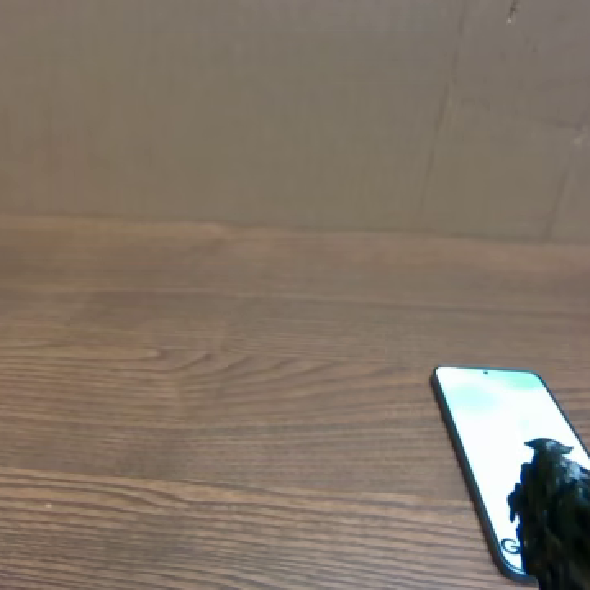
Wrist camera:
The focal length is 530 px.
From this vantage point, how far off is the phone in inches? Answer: 13.7
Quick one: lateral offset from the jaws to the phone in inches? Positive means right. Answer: 7.0
